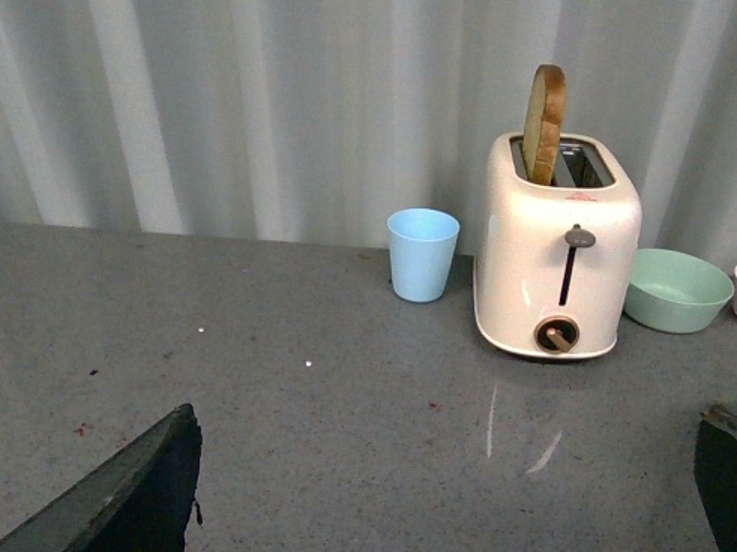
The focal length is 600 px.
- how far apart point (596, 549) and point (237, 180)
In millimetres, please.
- 589 millimetres or so.
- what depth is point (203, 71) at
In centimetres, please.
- Roughly 71.4 centimetres.
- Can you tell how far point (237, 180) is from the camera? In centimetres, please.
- It's 77.7 centimetres away.
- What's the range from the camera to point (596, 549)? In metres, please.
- It's roughly 0.389 metres from the lens.
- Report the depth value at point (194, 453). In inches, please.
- I'd estimate 3.8 inches.
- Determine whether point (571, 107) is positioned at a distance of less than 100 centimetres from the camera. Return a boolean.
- true
